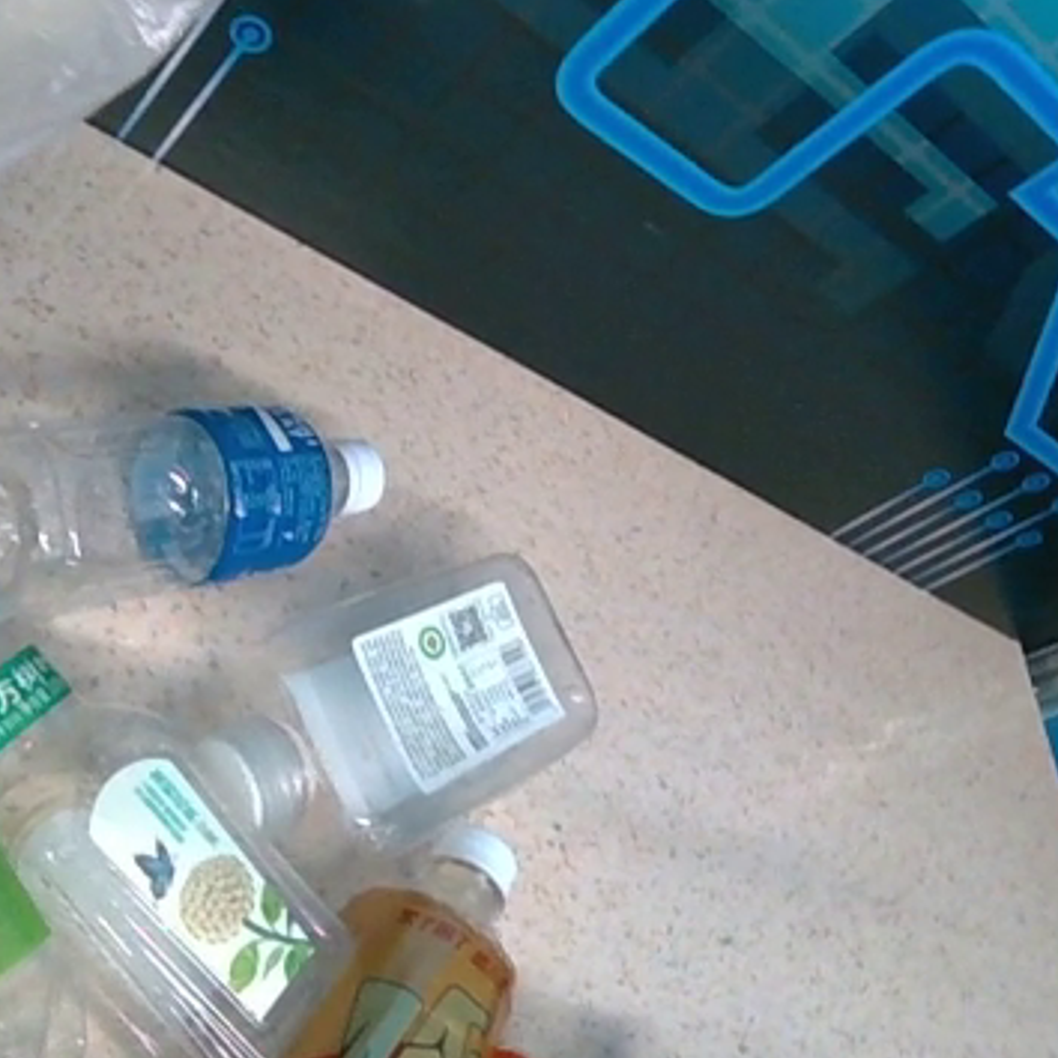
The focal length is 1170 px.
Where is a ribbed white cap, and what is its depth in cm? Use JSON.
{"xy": [473, 847], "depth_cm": 40.8}
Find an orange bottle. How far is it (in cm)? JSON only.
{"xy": [398, 1041], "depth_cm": 33.3}
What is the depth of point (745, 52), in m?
0.50
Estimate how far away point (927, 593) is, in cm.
84.7
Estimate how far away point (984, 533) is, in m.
0.79
